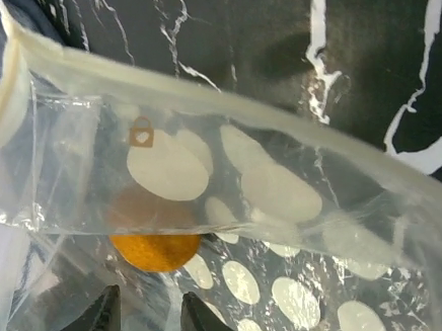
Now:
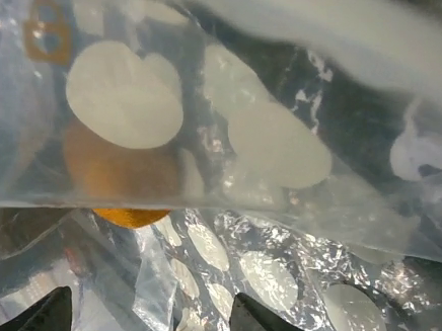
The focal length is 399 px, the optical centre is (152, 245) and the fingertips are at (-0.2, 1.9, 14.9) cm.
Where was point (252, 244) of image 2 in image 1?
[279, 274]
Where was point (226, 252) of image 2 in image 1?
[257, 283]
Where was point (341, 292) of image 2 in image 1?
[350, 307]
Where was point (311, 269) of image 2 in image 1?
[328, 291]
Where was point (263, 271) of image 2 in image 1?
[291, 298]
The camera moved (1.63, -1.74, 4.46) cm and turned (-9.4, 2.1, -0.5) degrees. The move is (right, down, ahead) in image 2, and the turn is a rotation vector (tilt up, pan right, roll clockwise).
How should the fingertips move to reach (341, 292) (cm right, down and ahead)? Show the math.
Same point in image 1: (350, 307)
Lens distortion: small
With the camera's turn undone = (350, 307) rotated by (9.4, -2.1, 0.5) degrees = (330, 242)
Shift in y = 242 - 292 = -50 px
Pixels from centre = 242 - 245 = -3 px
Depth = (focal length × move down - pixels from centre × move ahead) / shift = (399 × (-1.74) - (-3) × 4.46) / (-50) = (-694.26 - (-13.38)) / (-50) = -680.88 / (-50) = 13.6 cm
Right of the camera = (x - centre x) × depth / focal length = (341 - 152) × 13.6 / 399 = 6.4 cm
Down from the camera = (y - centre y) × depth / focal length = (292 - 245) × 13.6 / 399 = 1.6 cm
From the fingertips = (right, down, depth) - fingertips = (6.4, 1.6, 13.6) - (-0.2, 1.9, 14.9) = (6.6, -0.3, -1.3) cm
Would the fingertips close on that exact spot? no
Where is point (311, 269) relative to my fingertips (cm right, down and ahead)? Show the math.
Same point in image 1: (328, 291)
Lens distortion: small
With the camera's turn undone = (328, 291) rotated by (9.4, -2.1, 0.5) degrees = (310, 227)
Shift in y = 227 - 269 = -42 px
Pixels from centre = 227 - 245 = -18 px
Depth = (focal length × move down - pixels from centre × move ahead) / shift = (399 × (-1.74) - (-18) × 4.46) / (-42) = (-694.26 - (-80.28)) / (-42) = -613.98 / (-42) = 14.6 cm
Right of the camera = (x - centre x) × depth / focal length = (311 - 152) × 14.6 / 399 = 5.8 cm
Down from the camera = (y - centre y) × depth / focal length = (269 - 245) × 14.6 / 399 = 0.9 cm
From the fingertips = (right, down, depth) - fingertips = (5.8, 0.9, 14.6) - (-0.2, 1.9, 14.9) = (6.0, -1.0, -0.3) cm
Would the fingertips close on that exact spot? no
